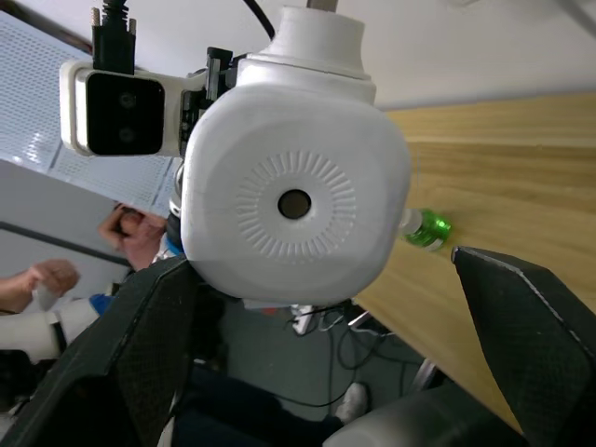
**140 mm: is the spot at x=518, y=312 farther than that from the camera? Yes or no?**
no

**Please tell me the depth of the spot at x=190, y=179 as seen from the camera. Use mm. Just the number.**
82

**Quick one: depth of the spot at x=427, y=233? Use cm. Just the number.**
39.8

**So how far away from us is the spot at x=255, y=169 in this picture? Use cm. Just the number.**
8.1

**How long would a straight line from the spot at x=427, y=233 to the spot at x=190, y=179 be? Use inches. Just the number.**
14.1

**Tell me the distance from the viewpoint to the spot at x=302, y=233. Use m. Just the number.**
0.088

